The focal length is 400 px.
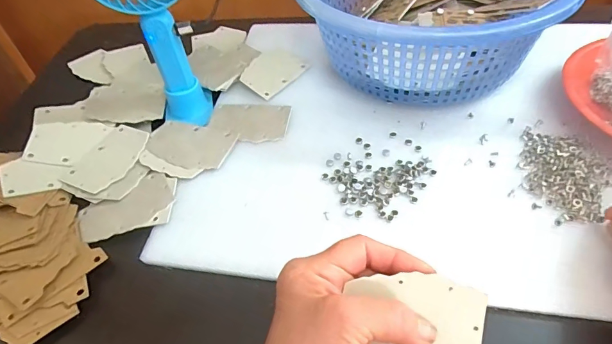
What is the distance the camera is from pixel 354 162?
0.376m

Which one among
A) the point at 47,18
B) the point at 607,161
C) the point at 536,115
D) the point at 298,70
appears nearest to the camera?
the point at 607,161

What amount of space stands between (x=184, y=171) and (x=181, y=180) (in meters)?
0.011

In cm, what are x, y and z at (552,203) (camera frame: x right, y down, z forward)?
(20.0, 2.5, 32.8)

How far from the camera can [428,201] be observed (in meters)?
0.341

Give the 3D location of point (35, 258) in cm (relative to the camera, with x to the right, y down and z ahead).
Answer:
(-21.7, 6.9, 32.4)

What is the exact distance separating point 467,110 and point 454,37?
0.331ft

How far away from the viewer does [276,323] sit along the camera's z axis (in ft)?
0.749

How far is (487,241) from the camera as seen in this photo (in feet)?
1.042

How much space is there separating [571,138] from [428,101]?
0.131 metres

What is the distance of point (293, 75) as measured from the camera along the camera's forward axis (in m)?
0.474

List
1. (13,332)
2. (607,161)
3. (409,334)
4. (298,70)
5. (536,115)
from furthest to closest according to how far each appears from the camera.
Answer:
1. (298,70)
2. (536,115)
3. (607,161)
4. (13,332)
5. (409,334)

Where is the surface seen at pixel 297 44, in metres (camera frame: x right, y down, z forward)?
(-0.010, -0.162, 0.516)

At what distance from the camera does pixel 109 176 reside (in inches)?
15.10

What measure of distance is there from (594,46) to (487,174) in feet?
0.634

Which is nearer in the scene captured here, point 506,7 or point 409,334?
point 409,334

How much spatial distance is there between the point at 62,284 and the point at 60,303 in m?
0.015

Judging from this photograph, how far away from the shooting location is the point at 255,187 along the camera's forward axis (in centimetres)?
36.9

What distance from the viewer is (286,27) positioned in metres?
0.546

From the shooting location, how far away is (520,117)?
1.302 feet

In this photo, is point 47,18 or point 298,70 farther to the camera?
point 47,18

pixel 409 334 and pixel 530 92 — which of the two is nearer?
pixel 409 334

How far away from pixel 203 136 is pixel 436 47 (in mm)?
236
